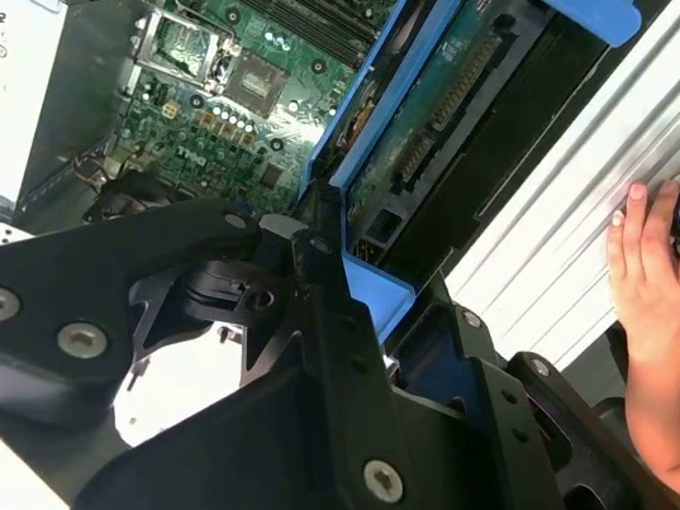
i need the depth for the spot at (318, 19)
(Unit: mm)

382

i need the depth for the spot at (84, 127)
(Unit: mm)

368

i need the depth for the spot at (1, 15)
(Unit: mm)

259

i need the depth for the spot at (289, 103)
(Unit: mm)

419

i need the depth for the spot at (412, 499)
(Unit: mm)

62

